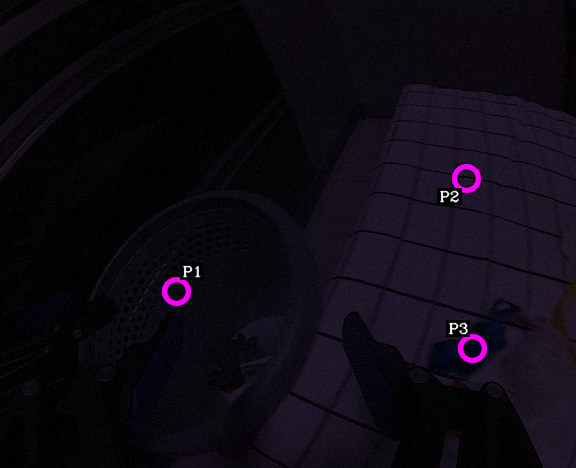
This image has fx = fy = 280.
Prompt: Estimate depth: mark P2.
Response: Estimated at 233 millimetres.

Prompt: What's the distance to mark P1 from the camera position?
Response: It's roughly 366 millimetres from the lens.

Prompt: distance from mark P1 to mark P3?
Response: Close to 356 millimetres.

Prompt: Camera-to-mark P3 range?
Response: Somewhere near 130 millimetres.

